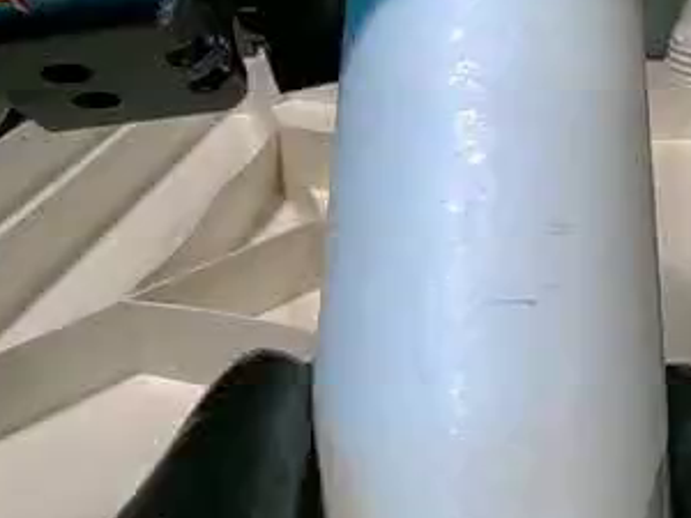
> Quick one: pixel (275,291) nearer the lens than pixel (542,374)?
a) No
b) Yes
a)
> What is the true 3D distance from the leg near (494,337) to pixel (275,291)?
a) 37 mm
b) 153 mm
c) 75 mm
d) 311 mm
d)
> Quick one: depth of pixel (620,482)?
a) 82 mm
b) 41 mm
a)
> If I'm looking through this camera, how far away is the leg near (494,337)?
a) 236 mm
b) 394 mm
c) 85 mm
d) 142 mm
c)
> What's the depth of pixel (362,256) in this frame?
a) 163 mm
b) 96 mm
b)
> Estimate the camera's range to pixel (367,503).
a) 46 mm
b) 84 mm
c) 152 mm
b)
> Estimate depth: pixel (641,369).
a) 89 mm
b) 50 mm
a)
> Range to pixel (360,346)?
a) 92 mm
b) 43 mm
c) 196 mm
a)
